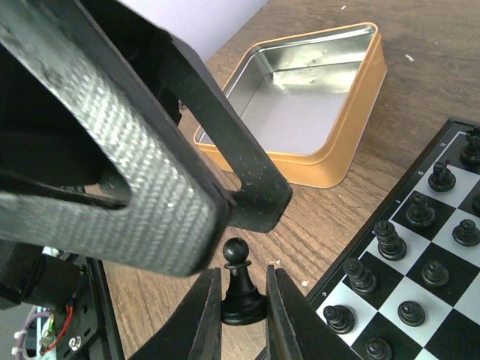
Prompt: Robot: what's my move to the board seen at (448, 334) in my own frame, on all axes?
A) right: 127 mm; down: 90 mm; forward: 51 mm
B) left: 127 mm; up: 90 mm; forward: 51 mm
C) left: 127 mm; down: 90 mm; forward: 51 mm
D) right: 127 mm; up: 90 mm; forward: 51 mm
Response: A

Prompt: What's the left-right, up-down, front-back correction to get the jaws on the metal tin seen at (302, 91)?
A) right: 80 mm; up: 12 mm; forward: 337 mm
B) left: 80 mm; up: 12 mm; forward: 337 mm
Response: A

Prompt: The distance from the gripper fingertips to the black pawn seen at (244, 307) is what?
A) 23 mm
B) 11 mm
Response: B

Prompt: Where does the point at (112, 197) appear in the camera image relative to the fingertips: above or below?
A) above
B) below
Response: A

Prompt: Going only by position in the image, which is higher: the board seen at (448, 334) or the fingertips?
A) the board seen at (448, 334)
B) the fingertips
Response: B

